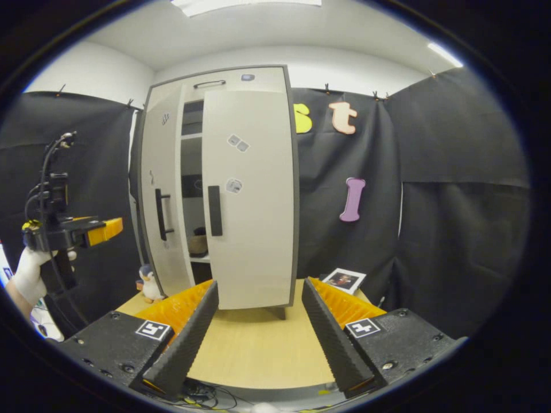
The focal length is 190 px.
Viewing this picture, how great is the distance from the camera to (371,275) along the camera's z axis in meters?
1.11

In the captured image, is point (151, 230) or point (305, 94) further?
point (305, 94)

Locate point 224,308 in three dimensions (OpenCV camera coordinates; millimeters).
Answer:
(-168, 407, 535)

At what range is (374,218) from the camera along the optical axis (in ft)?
3.52

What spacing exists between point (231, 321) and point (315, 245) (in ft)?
2.39

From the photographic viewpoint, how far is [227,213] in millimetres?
487

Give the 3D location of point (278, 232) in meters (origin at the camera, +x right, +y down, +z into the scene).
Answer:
(0.010, 0.084, 0.529)

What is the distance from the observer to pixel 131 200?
105.1cm

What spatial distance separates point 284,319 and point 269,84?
0.97m

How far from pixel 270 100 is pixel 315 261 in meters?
1.05

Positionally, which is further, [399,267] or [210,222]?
[399,267]

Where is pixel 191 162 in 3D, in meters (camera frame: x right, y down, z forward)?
(-0.397, -0.244, 0.798)

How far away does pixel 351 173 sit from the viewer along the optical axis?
106.4 cm

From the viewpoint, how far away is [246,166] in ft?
1.57

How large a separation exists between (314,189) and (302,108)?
60.2 cm

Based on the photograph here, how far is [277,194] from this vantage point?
51.1 cm

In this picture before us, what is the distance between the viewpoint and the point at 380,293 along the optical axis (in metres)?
1.11

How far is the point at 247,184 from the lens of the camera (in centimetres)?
48.8

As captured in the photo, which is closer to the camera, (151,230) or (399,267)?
(151,230)

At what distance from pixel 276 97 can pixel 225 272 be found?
2.060 ft

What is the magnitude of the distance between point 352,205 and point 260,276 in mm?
800
